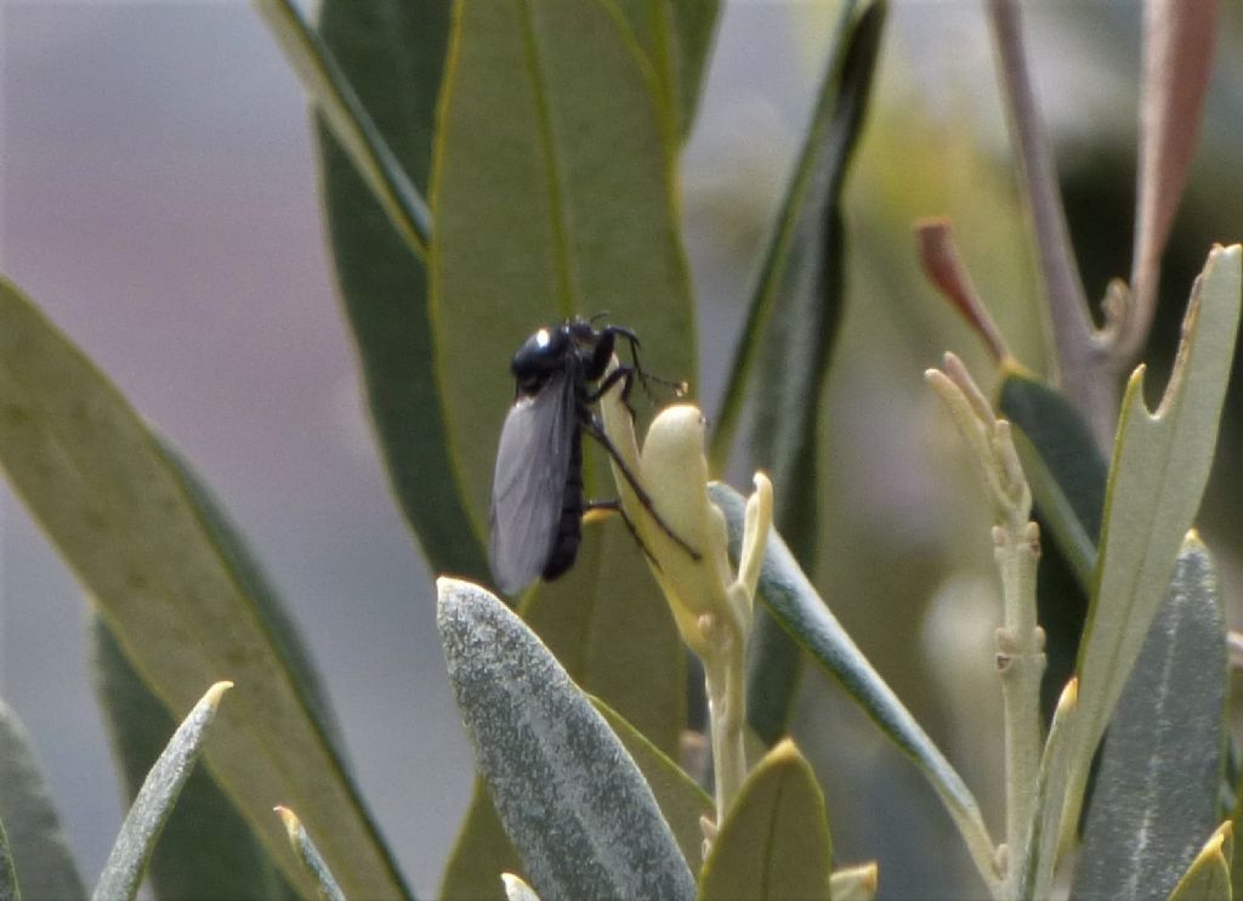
What distance separates the plant stem at pixel [1020, 678] from the green leaf at pixel [855, 673]?
Answer:
0.9 cm
Please tell me the depth of the green leaf at pixel [855, 673] as seen from the camera.
Answer:
9.1 cm
At what distance from the camera does the black fly appear?
Answer:
10.5 cm
